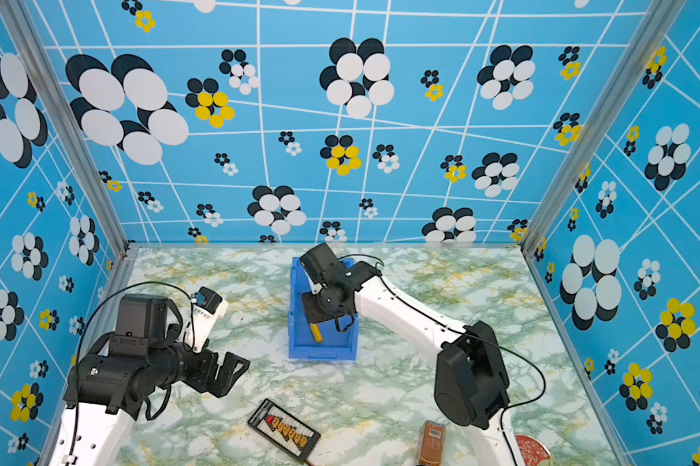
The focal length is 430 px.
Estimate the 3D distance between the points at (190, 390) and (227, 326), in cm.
18.5
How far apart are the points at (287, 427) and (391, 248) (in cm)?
60.2
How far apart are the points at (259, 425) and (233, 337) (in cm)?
23.6
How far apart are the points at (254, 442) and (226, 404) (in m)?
0.108
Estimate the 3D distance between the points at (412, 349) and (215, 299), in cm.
56.9
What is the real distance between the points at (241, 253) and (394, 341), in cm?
49.0
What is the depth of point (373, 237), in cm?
125.3
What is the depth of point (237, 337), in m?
1.036
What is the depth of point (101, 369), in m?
0.484
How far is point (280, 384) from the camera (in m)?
0.955
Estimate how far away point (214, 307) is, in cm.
64.5
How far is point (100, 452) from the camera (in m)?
0.440
